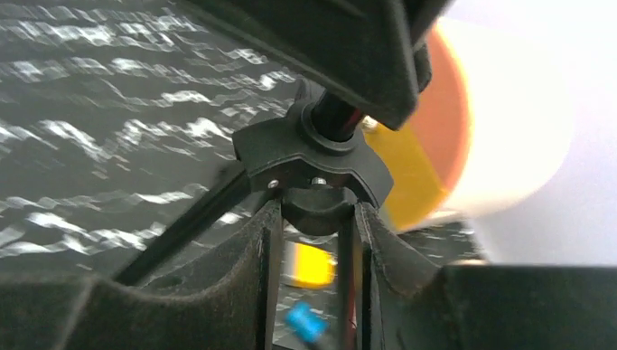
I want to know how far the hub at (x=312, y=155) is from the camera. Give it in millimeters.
150 millimeters.

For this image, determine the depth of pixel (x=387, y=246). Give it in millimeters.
96 millimeters.

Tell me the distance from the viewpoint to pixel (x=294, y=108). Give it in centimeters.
15.8 centimeters.

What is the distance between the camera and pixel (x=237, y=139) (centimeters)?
14.8 centimeters.

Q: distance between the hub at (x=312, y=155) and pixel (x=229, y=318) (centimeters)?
7.7 centimeters.

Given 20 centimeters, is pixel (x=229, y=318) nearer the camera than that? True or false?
True.

